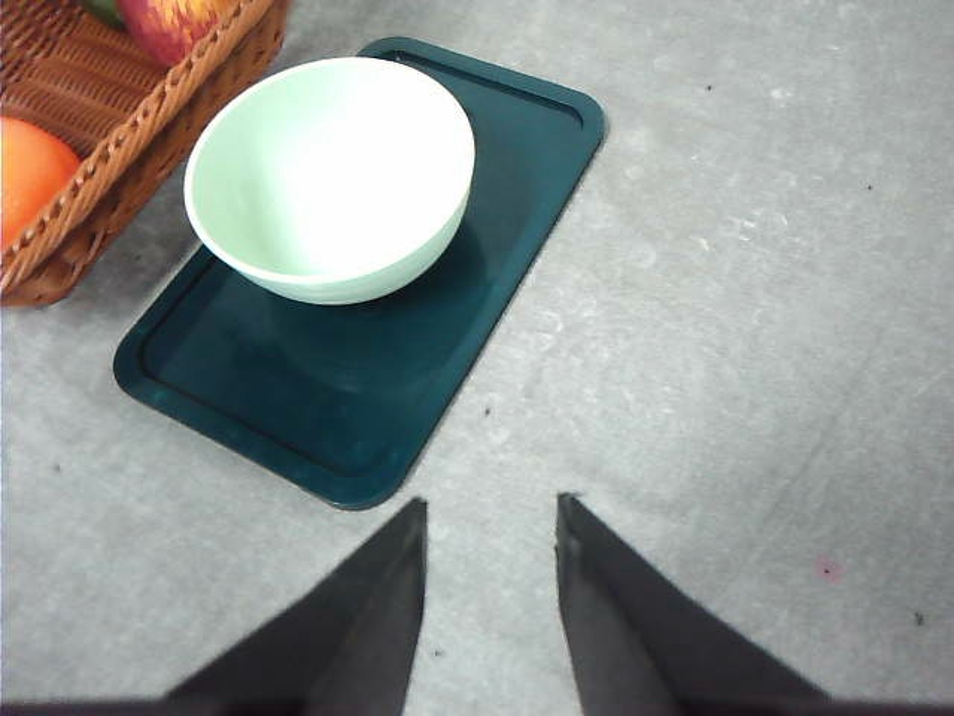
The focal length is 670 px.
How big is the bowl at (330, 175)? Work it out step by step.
Physical size ~ 12.8 cm
Edge pixels: (191, 155), (465, 201)
Size in pixels = sqrt((465 - 191)**2 + (201 - 155)**2) = 278 px
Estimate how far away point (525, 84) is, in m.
0.400
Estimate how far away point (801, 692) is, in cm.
6.8
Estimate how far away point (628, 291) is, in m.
0.343
